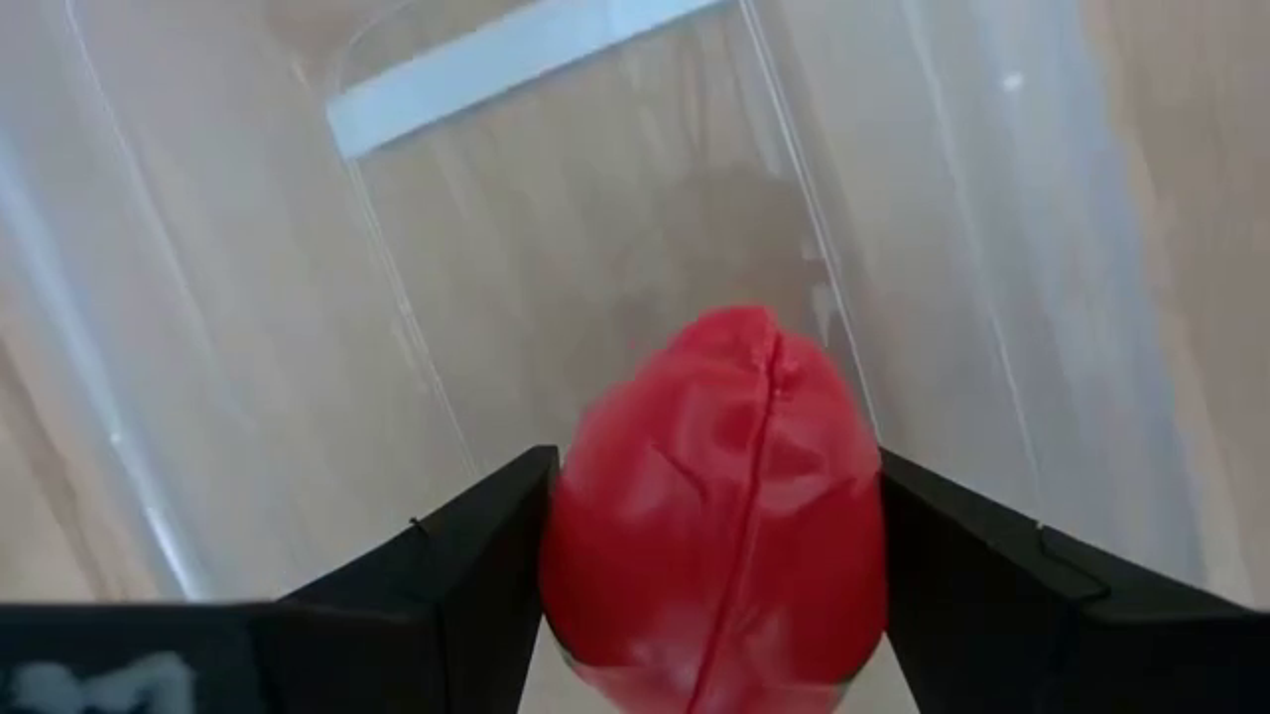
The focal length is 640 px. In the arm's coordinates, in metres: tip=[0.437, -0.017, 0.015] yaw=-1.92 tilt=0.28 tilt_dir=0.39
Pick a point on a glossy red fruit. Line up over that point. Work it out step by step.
Glossy red fruit: pixel (717, 564)
Spot straight below the gripper: (699, 469)
Offset right in the image ≈ 0.005 m
Offset up in the image ≈ 0.000 m
Image right, in the arm's axes = (cos(yaw), sin(yaw)) = (cos(-1.92), sin(-1.92)) = (-0.342, -0.940)
Image up, in the arm's axes = (-sin(yaw), cos(yaw)) = (0.940, -0.342)
Move = offset right × image right + offset up × image up = 0.005 × (-0.342, -0.940) + 0.000 × (0.940, -0.342) = (-0.002, -0.005) m
New position = tip + move = (0.437, -0.017) + (-0.002, -0.005) = (0.435, -0.022) m
Length of the move = √((-0.002)² + (-0.005)²) = 0.005 m
Lined up to begin with (within 0.02 m)? 0.005 < 0.02, so yes
